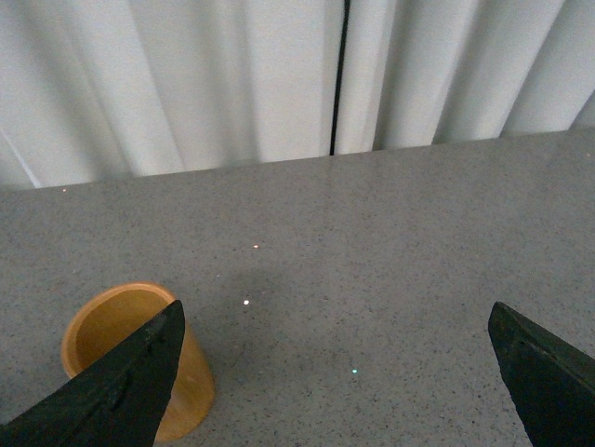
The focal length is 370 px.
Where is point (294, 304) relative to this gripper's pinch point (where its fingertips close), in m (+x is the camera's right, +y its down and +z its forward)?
(-0.012, 0.062, 0.310)

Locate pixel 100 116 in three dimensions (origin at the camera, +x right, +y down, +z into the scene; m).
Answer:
(-0.279, -0.158, 0.521)

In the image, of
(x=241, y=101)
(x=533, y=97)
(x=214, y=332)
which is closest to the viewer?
(x=214, y=332)

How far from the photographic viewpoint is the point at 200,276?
437 mm

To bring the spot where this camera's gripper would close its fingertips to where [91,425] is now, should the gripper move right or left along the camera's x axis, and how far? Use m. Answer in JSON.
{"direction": "left", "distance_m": 0.043}

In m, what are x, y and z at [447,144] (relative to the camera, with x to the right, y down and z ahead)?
(0.256, -0.143, 0.631)

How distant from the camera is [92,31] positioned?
43.2 cm

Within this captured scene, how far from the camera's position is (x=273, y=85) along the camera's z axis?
1.631 feet

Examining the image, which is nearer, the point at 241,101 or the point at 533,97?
the point at 241,101

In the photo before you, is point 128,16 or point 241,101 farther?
point 241,101

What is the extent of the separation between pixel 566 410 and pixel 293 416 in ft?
0.964

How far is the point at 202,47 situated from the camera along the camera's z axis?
453mm

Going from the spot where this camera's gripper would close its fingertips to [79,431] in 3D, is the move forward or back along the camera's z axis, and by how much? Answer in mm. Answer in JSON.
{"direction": "back", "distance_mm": 41}

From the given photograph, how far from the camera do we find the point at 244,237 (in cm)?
48.0

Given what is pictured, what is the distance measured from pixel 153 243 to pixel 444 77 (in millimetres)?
458

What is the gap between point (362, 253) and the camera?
1.519ft

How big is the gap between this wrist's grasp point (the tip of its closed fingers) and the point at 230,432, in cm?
27.6

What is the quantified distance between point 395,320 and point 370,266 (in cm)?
7.6

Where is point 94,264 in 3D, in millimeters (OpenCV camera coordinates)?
(-246, 44, 445)

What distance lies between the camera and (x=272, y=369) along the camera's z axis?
360 millimetres

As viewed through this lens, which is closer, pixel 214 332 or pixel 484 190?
pixel 214 332

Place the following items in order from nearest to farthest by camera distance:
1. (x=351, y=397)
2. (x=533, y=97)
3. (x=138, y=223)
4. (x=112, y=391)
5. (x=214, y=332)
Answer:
1. (x=112, y=391)
2. (x=351, y=397)
3. (x=214, y=332)
4. (x=138, y=223)
5. (x=533, y=97)

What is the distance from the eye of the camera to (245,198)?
1.743ft

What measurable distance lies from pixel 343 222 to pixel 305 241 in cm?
6.3

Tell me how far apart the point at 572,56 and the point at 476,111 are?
0.498 feet

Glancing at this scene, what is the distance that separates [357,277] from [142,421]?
14.71 inches

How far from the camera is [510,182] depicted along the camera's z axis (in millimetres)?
563
